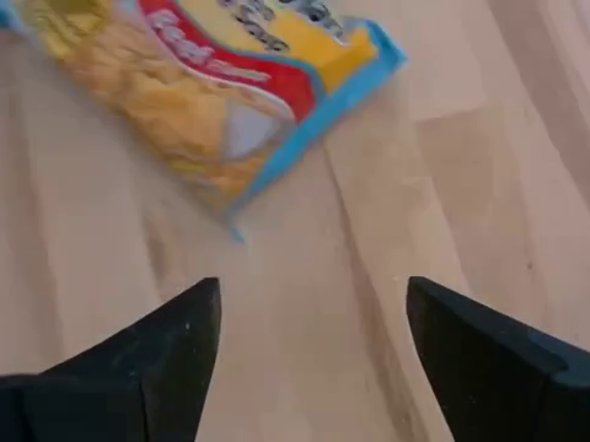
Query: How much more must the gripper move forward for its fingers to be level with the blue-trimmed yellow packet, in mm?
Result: approx. 93 mm
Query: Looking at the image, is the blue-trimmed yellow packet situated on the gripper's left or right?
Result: left
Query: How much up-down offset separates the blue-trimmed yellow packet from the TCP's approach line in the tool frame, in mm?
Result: up 47 mm
